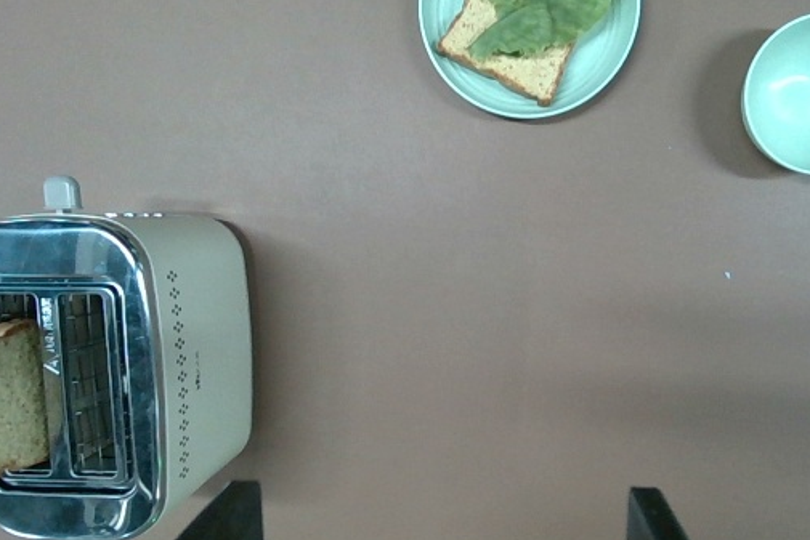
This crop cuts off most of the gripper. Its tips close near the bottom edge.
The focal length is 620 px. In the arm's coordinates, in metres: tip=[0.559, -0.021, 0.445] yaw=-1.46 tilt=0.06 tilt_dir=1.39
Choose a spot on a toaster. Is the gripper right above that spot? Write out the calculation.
Toaster: pixel (185, 351)
Going straight down, the gripper lands at: (503, 317)
Error right in the image ≈ -0.246 m
Error up in the image ≈ -0.009 m
Image right, in the arm's axes = (cos(yaw), sin(yaw)) = (cos(-1.46), sin(-1.46)) = (0.111, -0.994)
Image up, in the arm's axes = (-sin(yaw), cos(yaw)) = (0.994, 0.111)
Move = error right × image right + error up × image up = -0.246 × (0.111, -0.994) + (-0.009) × (0.994, 0.111) = (-0.036, 0.244) m
New position = tip + move = (0.559, -0.021) + (-0.036, 0.244) = (0.523, 0.223) m
Distance to move = √((-0.036)² + 0.244²) = 0.247 m
Lined up (within 0.02 m)? 0.247 ≥ 0.02, so no
